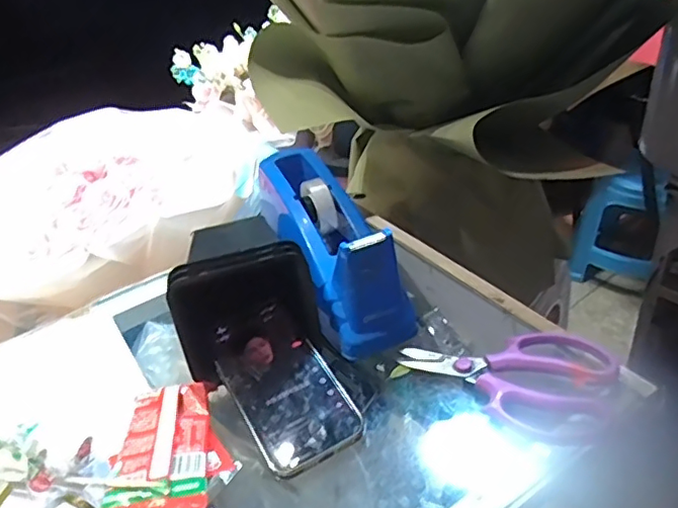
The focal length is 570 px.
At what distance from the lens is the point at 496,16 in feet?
1.637

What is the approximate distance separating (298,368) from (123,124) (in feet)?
2.598

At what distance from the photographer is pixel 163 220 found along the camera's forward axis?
735mm

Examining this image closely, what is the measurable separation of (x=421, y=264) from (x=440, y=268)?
0.028m

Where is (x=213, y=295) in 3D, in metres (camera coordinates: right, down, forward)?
(-0.106, 0.035, 0.483)

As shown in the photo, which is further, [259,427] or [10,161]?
[10,161]

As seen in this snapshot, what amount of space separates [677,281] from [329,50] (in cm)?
58.8

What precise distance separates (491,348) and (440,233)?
238 mm

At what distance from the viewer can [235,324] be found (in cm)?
48.1

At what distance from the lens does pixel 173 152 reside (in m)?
0.966

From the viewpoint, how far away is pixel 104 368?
509 millimetres

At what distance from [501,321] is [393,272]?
126mm

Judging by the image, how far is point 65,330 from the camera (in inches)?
21.72

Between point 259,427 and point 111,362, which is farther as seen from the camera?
point 111,362

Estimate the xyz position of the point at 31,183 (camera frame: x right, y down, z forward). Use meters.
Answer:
(-0.502, -0.115, 0.939)

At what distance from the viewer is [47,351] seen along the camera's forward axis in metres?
0.530

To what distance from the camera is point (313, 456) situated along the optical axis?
1.281 feet

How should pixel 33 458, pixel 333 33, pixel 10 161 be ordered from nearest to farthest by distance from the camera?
1. pixel 33 458
2. pixel 333 33
3. pixel 10 161

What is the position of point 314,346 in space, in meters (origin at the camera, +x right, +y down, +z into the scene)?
(-0.020, 0.074, 0.460)

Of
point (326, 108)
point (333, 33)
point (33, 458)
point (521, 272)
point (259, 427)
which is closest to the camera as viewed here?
point (33, 458)

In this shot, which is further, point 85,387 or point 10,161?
point 10,161

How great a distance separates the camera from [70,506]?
35.7 centimetres

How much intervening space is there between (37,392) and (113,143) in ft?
1.981
